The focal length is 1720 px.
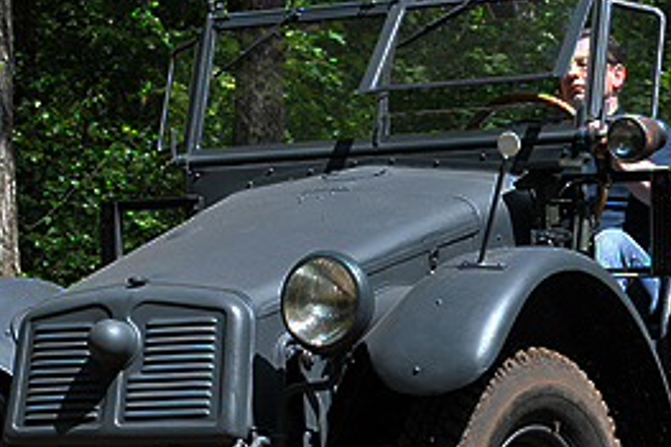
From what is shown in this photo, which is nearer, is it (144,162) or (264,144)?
(264,144)

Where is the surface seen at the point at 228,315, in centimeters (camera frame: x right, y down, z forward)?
(-33, 29, 539)

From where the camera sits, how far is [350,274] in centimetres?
529

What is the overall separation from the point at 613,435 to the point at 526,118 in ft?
5.05

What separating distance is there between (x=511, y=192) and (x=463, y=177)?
0.72 feet

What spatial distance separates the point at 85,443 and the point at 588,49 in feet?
8.71

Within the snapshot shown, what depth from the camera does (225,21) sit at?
7846 mm

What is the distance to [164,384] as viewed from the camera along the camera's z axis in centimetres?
543

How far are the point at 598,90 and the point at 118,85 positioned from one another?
9120 mm

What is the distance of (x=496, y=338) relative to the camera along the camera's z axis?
5.13 meters

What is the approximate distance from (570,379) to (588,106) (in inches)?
56.2

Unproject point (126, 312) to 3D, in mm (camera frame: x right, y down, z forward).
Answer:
(-667, 287, 5565)

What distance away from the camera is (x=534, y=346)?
5.92 meters

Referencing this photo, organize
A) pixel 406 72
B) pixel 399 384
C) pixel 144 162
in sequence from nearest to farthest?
pixel 399 384
pixel 406 72
pixel 144 162

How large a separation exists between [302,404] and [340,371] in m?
0.16

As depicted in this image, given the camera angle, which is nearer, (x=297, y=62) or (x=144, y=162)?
(x=297, y=62)

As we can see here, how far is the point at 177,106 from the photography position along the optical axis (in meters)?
7.72

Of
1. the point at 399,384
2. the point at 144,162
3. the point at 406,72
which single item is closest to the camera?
the point at 399,384

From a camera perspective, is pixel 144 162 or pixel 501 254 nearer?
pixel 501 254

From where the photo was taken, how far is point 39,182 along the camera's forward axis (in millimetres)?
14301

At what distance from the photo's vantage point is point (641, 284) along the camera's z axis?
21.6ft

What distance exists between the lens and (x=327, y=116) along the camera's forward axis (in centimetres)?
727

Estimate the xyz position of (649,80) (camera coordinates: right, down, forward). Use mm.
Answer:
(1304, -596, 7114)
